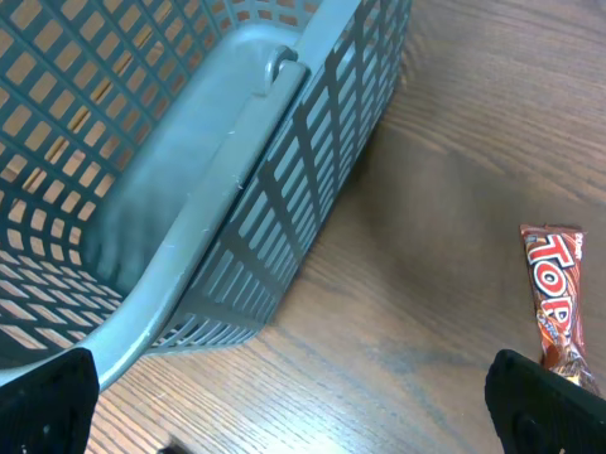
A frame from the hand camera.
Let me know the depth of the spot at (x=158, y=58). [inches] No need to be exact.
17 in.
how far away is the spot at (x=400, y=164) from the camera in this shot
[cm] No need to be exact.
44 cm.
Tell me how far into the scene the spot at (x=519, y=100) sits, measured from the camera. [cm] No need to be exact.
44 cm.
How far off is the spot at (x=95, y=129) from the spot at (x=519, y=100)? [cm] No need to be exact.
44 cm.
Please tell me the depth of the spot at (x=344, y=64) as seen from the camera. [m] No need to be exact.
0.24 m.
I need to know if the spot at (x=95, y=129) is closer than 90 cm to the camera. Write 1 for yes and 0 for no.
1
